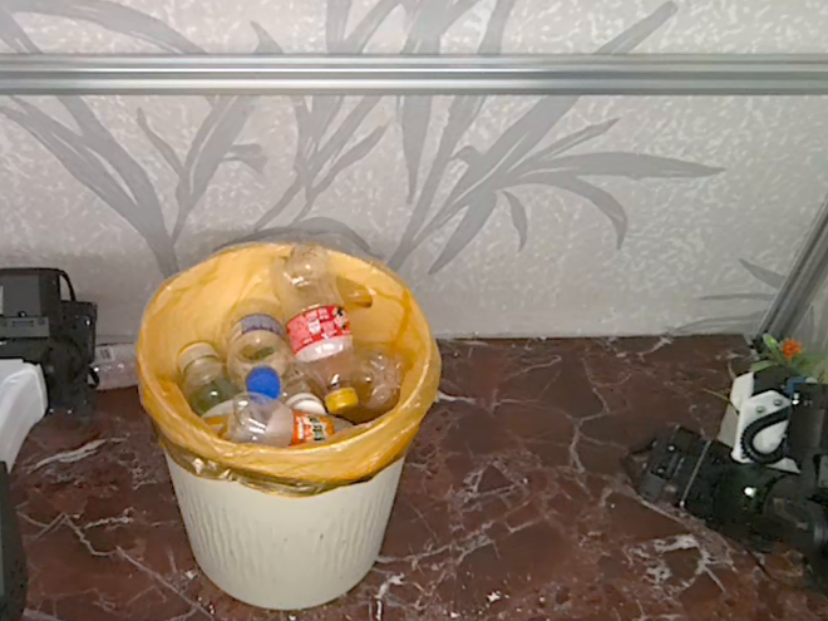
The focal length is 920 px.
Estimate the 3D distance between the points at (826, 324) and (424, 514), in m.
0.575
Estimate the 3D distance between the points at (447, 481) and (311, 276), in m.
0.324
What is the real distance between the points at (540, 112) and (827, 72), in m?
0.290
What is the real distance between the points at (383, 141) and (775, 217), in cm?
49.8
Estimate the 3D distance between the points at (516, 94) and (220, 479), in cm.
56.0
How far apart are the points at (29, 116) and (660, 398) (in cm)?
83.5
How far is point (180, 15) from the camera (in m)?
0.934
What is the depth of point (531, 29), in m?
0.949
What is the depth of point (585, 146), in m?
1.056
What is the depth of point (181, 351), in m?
0.921
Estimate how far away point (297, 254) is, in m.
0.881
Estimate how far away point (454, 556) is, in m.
1.027
